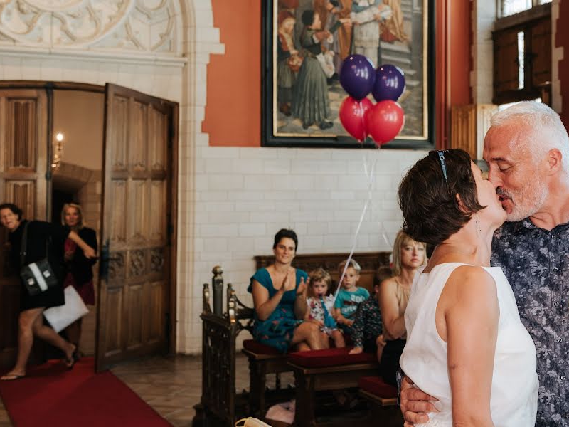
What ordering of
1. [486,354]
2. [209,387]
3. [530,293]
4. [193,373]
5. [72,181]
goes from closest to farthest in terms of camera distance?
1. [486,354]
2. [530,293]
3. [209,387]
4. [193,373]
5. [72,181]

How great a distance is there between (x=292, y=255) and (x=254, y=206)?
290 cm

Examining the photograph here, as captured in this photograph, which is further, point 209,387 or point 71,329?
point 71,329

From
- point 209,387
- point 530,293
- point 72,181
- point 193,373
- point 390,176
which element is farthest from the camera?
point 72,181

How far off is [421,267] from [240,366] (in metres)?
6.34

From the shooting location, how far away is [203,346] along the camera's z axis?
5972mm

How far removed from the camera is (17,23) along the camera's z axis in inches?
335

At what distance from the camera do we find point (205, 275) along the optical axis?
908 cm

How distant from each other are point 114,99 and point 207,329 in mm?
3400

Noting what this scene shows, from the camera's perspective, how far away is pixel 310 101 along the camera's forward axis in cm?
946

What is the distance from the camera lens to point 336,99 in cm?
956

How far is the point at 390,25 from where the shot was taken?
32.3ft

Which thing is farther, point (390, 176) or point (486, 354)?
point (390, 176)

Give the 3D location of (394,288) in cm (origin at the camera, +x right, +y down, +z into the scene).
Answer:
(71, 48, 484)

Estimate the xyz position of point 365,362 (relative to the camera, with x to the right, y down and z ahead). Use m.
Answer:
(0.57, 1.04, 5.27)

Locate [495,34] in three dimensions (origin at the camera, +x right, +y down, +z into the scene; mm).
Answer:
(2856, -2422, 10179)

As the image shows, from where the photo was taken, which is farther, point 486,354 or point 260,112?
point 260,112

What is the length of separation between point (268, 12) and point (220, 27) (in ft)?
2.04

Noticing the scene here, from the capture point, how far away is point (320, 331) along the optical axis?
599 centimetres

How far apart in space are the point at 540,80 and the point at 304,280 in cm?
473

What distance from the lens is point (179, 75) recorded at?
911 centimetres

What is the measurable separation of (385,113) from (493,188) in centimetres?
609

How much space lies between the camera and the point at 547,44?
922 centimetres
